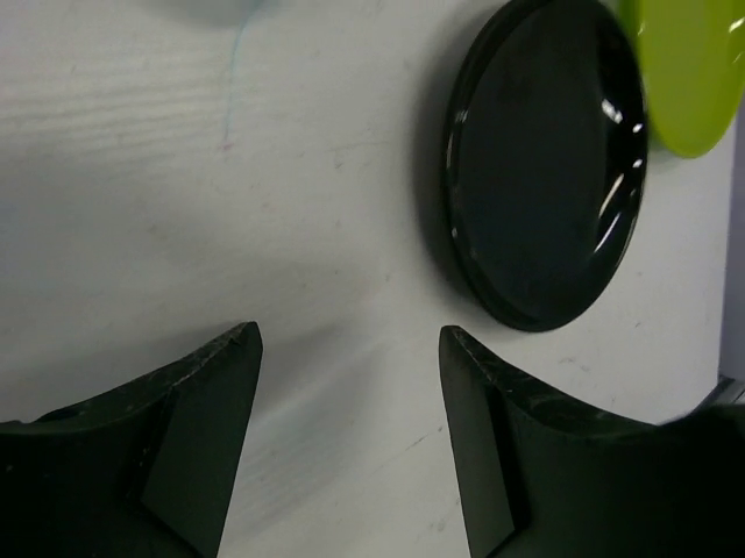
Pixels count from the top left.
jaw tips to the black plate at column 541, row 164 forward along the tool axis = 9.5 centimetres
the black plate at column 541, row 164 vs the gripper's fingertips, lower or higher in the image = higher
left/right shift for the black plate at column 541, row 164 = 8.7 centimetres to the right
